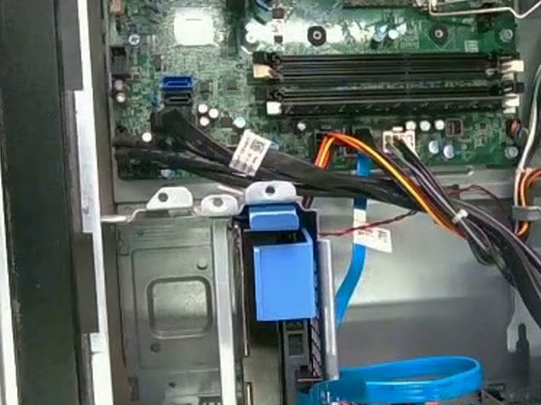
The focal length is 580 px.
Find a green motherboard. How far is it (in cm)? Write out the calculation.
Position in the image: (332, 19)
Endpoints: (109, 18), (512, 18)
Size in the image = 512 - 109 = 403 px
Physical size ≈ 24.3 cm
Depth = focal length · physical size / size in the image = 580 · 24.3 / 403 = 35.0 cm
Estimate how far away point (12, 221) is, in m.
0.173
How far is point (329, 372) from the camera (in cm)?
20.2
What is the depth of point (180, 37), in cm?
33.1
